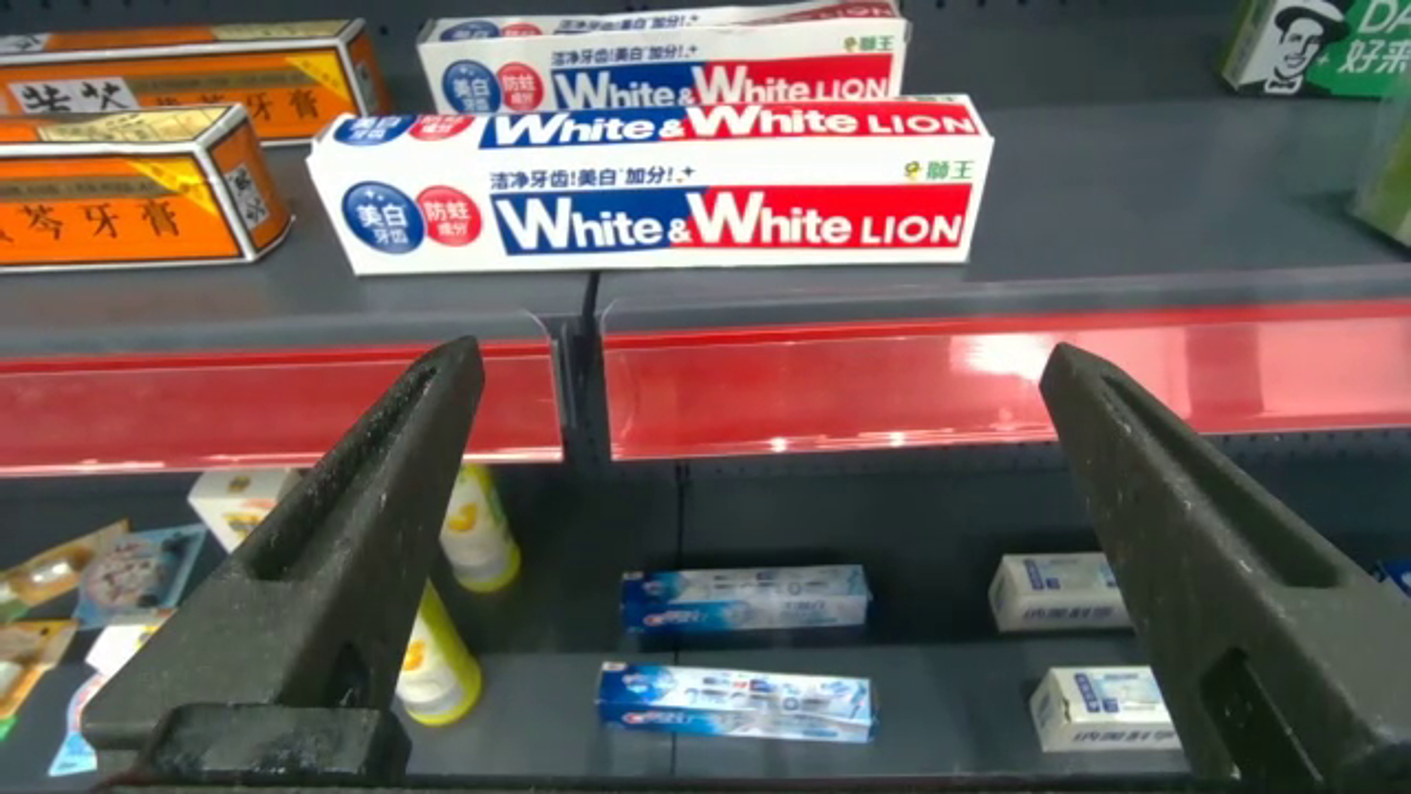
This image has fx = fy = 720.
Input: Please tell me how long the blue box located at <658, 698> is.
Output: About 205 millimeters.
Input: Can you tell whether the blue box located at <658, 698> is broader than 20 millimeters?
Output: Yes.
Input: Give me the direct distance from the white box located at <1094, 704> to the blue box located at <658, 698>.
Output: About 310 millimeters.
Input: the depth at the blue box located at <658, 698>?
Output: About 531 millimeters.
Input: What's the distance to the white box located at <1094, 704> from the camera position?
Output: About 504 millimeters.
